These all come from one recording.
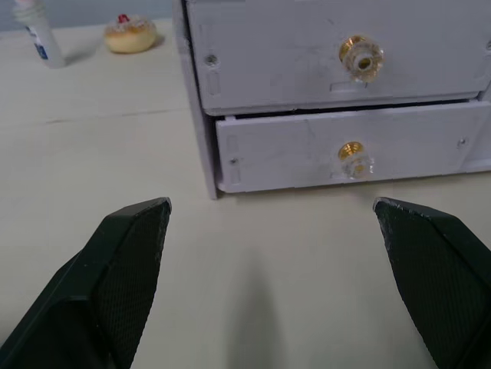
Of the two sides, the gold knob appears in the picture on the right.
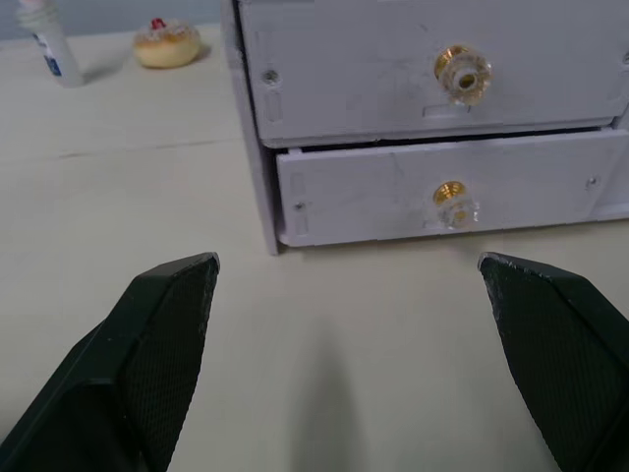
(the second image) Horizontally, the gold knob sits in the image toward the right.
